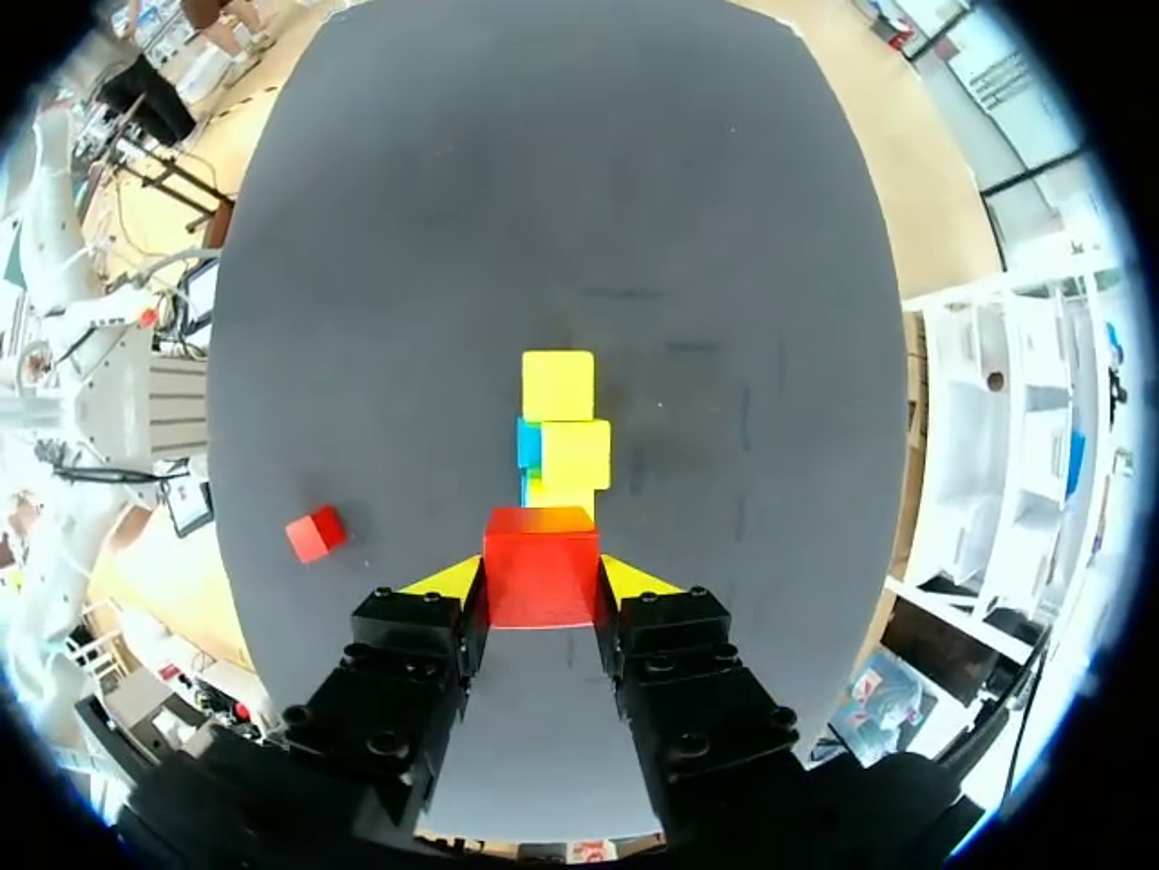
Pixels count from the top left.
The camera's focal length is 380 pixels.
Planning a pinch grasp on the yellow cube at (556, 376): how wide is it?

approx. 3.0 cm

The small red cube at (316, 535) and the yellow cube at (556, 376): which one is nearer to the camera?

the yellow cube

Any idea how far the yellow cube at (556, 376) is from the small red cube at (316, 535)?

approx. 20.4 cm

